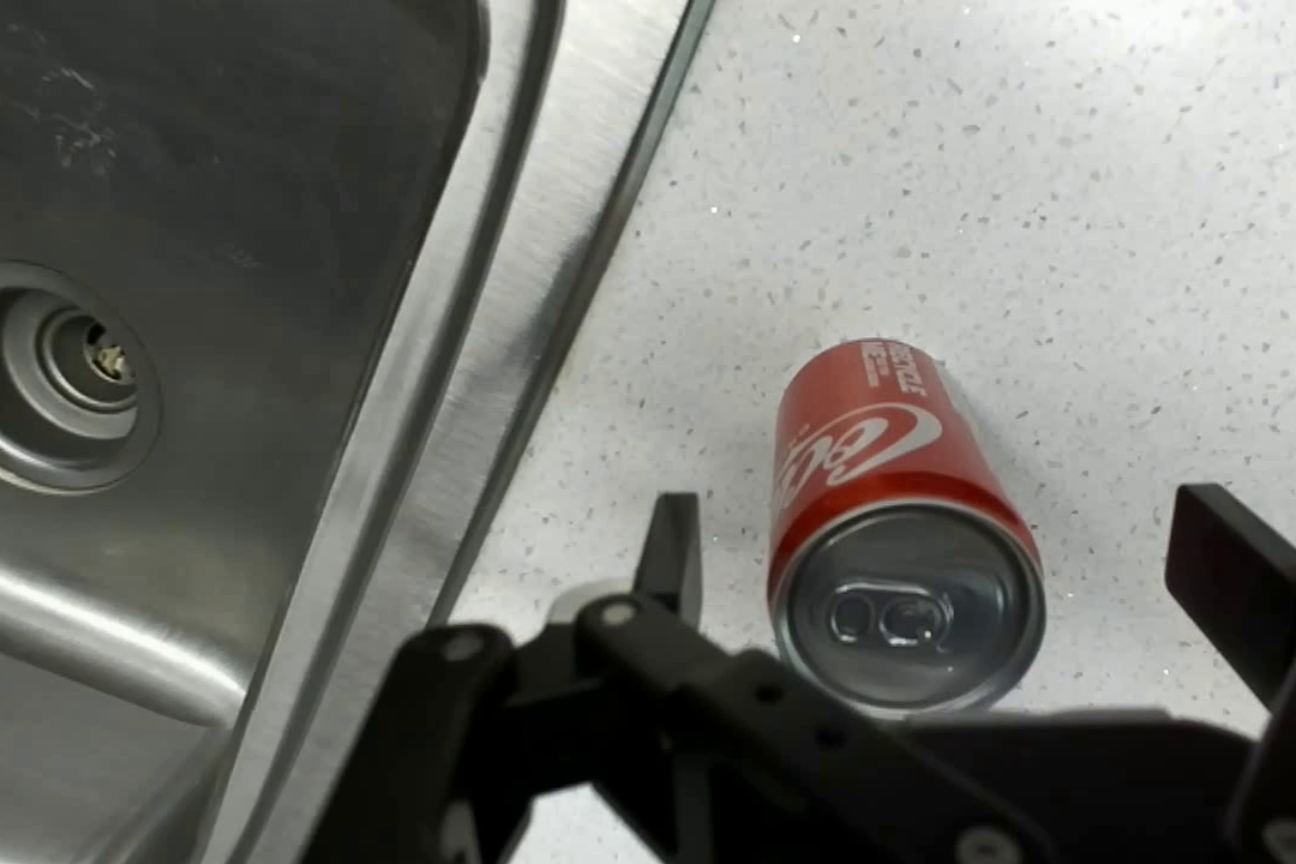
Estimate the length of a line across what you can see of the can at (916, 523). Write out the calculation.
Physical size ≈ 5.0 cm
Edges: (772, 539), (1018, 513)
Size in pixels = √((1018 − 772)² + (539 − 513)²) = 247 px
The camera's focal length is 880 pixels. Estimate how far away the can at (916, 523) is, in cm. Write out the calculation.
Depth = focal length × physical size ÷ size in pixels = 880 × 5.0 ÷ 247 = 17.8 cm
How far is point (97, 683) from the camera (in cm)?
41.2
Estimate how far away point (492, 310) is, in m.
0.256
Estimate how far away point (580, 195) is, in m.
0.244
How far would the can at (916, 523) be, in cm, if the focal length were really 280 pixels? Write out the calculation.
Depth = focal length × physical size ÷ size in pixels = 280 × 5.0 ÷ 247 = 5.7 cm
